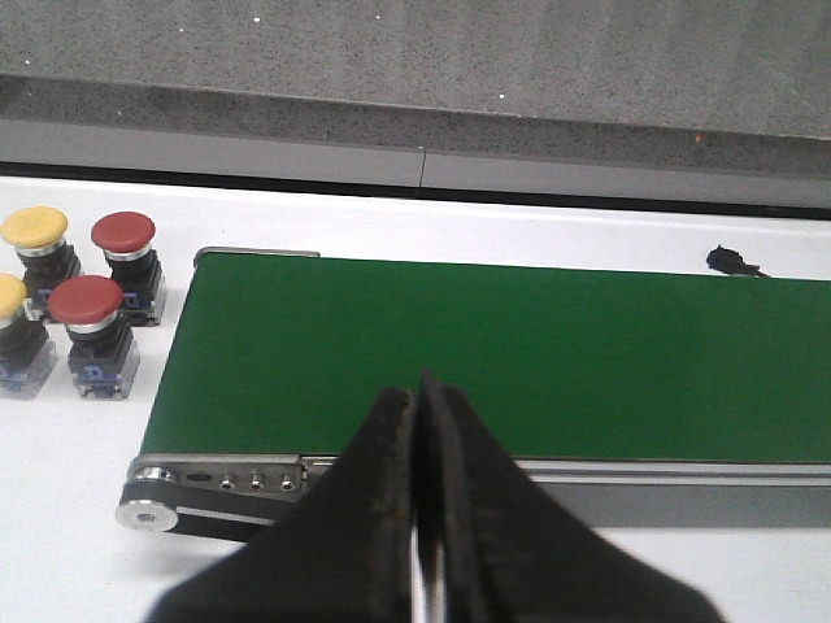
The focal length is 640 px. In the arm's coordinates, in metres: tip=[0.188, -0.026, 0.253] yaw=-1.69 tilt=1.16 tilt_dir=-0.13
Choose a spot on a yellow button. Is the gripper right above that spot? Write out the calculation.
Yellow button: at (33, 227)
Spot straight below the gripper: below the picture
Error right in the picture ≈ -0.231 m
Error up in the picture ≈ 0.255 m
Picture right, in the arm's axes = (cos(yaw), sin(yaw)) = (cos(-1.69), sin(-1.69)) = (-0.119, -0.993)
Picture up, in the arm's axes = (-sin(yaw), cos(yaw)) = (0.993, -0.119)
Move = error right * picture right + error up * picture up = -0.231 * (-0.119, -0.993) + 0.255 * (0.993, -0.119) = (0.281, 0.199) m
Target = tip + move = (0.188, -0.026) + (0.281, 0.199) = (0.469, 0.173) m
Distance to move = sqrt(0.281^2 + 0.199^2) = 0.344 m
Lined up (within 0.02 m)? 0.344 >= 0.02, so no
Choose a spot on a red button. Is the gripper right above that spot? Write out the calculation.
Red button: at (122, 232)
Spot straight below the gripper: below the picture
Error right in the picture ≈ -0.178 m
Error up in the picture ≈ 0.259 m
Picture right, in the arm's axes = (cos(yaw), sin(yaw)) = (cos(-1.69), sin(-1.69)) = (-0.119, -0.993)
Picture up, in the arm's axes = (-sin(yaw), cos(yaw)) = (0.993, -0.119)
Move = error right * picture right + error up * picture up = -0.178 * (-0.119, -0.993) + 0.259 * (0.993, -0.119) = (0.278, 0.146) m
Target = tip + move = (0.188, -0.026) + (0.278, 0.146) = (0.466, 0.120) m
Distance to move = sqrt(0.278^2 + 0.146^2) = 0.314 m
Lined up (within 0.02 m)? 0.314 >= 0.02, so no
